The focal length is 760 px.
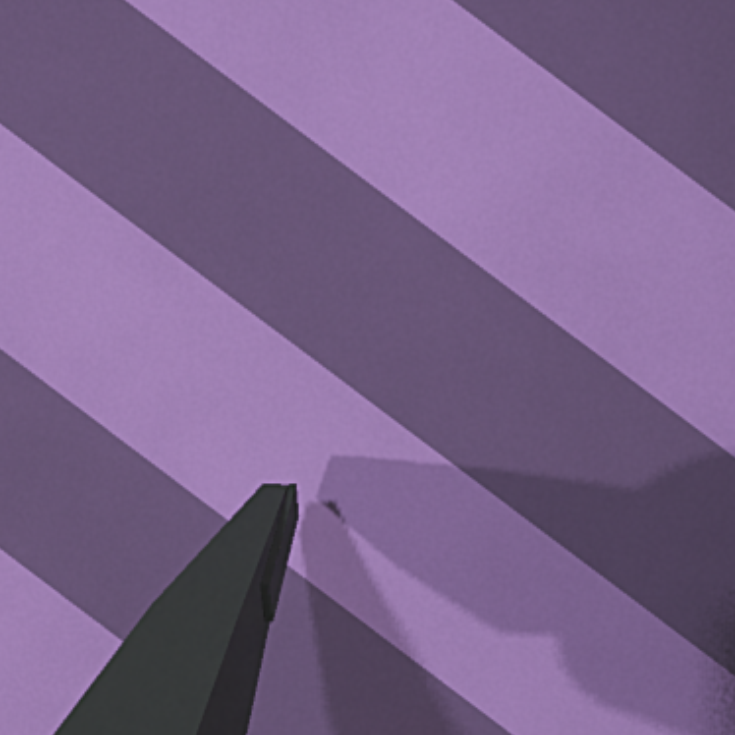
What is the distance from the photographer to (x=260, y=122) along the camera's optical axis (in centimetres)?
11.8

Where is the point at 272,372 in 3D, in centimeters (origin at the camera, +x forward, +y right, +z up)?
(11.8, -1.5, -0.1)

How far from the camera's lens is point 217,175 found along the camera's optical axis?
0.119 m

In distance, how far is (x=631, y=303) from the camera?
0.113 m

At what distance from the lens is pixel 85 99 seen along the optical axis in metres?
0.121

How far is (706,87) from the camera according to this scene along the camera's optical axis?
112 mm

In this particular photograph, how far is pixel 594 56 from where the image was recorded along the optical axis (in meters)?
0.113

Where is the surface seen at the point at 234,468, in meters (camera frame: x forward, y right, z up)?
(0.119, -0.021, -0.016)

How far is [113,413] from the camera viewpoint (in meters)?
0.121

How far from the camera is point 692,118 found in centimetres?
11.2

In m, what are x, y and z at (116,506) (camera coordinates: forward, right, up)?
(0.121, -0.039, -0.022)

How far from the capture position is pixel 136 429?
121mm
